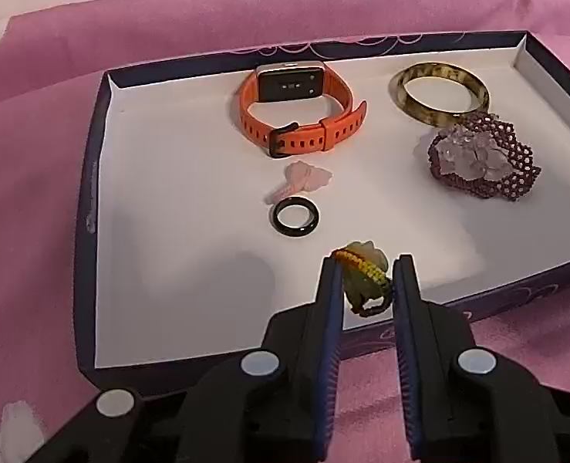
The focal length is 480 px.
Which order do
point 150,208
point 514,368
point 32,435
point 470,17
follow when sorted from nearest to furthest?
1. point 514,368
2. point 32,435
3. point 150,208
4. point 470,17

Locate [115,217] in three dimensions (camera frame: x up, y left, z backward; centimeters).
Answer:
(0.4, 8.5, -22.8)

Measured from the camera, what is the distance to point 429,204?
0.764 feet

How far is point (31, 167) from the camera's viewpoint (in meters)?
0.246

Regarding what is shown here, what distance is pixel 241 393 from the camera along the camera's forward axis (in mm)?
78

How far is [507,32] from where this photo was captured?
0.289m

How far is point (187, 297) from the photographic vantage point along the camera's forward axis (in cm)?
20.3

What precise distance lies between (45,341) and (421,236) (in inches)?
7.14

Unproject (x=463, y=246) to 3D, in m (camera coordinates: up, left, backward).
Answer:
(-0.009, -0.085, -0.216)

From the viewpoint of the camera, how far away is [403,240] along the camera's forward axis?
22.0 centimetres

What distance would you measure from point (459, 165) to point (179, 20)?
21.8 centimetres

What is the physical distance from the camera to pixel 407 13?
33.3 centimetres

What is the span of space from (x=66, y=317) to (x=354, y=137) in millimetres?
179

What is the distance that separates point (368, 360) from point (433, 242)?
69 mm

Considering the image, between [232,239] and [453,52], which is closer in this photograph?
[232,239]

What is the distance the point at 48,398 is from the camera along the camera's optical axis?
17.2 centimetres

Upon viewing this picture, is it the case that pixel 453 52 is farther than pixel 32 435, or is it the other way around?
pixel 453 52

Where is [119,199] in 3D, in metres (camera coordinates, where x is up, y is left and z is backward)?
(0.014, 0.085, -0.234)

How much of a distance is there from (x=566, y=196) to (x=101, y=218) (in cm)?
24.8

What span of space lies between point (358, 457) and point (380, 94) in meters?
0.216

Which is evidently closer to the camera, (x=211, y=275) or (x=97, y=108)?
(x=211, y=275)

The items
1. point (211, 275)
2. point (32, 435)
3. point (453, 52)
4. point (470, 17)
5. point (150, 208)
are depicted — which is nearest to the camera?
point (32, 435)

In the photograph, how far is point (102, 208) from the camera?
0.739 ft
